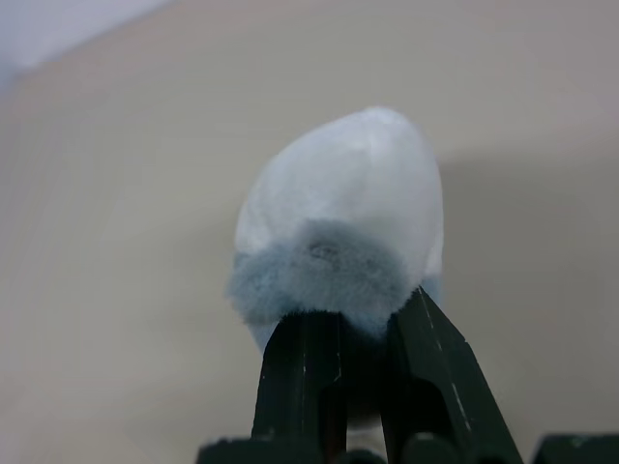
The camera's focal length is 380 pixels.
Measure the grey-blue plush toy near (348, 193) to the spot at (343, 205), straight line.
0.3 cm
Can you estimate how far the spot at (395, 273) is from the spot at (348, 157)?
2.9 cm
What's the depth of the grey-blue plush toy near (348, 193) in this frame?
7.0 cm
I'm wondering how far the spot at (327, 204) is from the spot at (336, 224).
0.5 cm
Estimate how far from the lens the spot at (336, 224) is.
6.6 cm
